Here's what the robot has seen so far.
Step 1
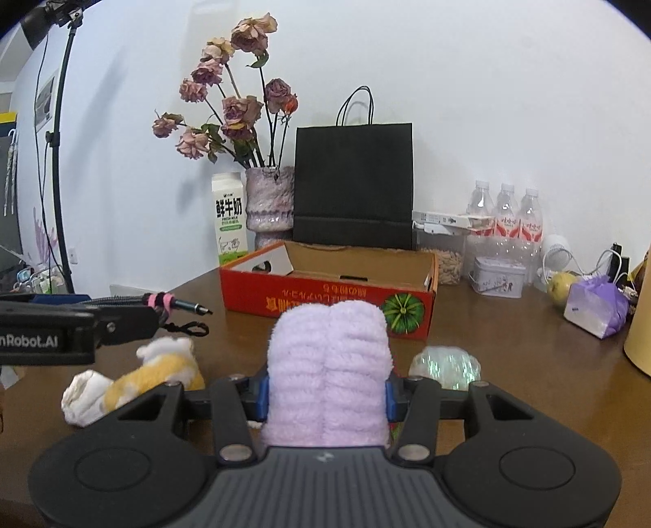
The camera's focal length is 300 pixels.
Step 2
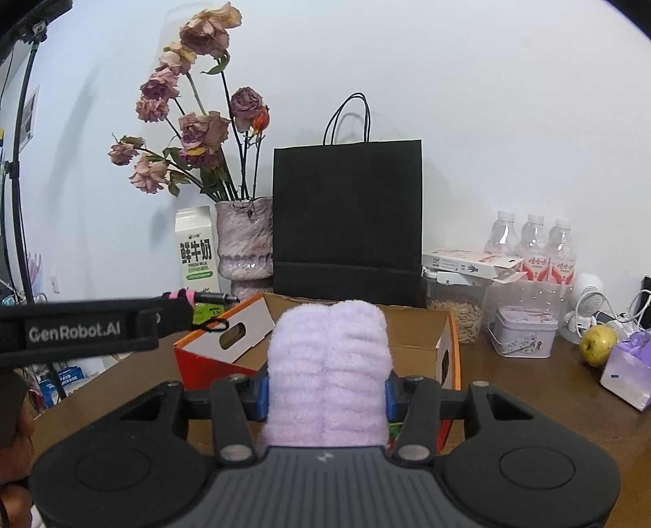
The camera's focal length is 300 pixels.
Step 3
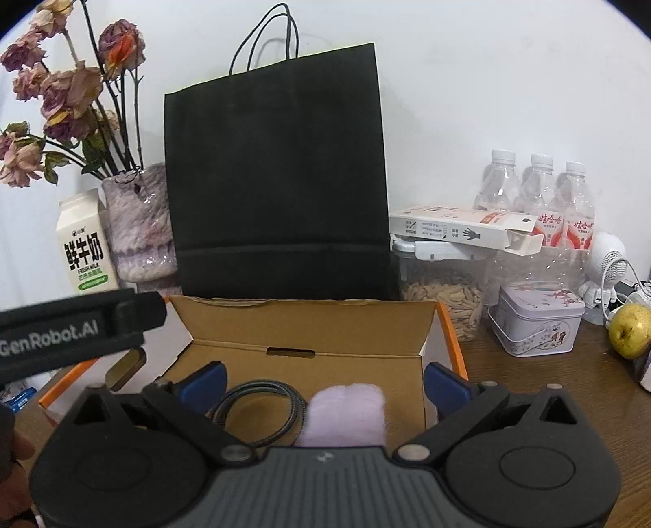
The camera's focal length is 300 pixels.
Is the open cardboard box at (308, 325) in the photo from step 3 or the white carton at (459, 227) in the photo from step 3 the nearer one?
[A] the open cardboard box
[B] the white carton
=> B
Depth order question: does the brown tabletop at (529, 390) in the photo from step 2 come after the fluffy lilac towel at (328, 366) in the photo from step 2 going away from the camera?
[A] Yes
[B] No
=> A
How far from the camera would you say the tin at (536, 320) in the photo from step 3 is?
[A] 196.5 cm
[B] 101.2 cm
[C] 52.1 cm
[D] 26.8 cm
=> D
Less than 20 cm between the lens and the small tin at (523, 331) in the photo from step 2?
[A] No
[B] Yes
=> A
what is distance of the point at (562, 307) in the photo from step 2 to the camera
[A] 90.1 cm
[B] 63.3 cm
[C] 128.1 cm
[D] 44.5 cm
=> D
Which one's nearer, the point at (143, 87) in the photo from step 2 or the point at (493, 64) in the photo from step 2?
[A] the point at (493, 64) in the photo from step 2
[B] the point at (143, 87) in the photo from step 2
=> B
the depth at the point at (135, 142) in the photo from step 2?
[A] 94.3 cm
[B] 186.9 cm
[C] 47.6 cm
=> C
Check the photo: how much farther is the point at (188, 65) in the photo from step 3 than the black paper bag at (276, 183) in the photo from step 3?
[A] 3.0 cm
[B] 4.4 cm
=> B
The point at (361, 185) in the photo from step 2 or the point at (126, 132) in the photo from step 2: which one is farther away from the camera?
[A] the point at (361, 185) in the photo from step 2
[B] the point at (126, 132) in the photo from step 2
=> B
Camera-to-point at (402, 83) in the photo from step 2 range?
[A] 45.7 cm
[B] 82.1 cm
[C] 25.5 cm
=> A
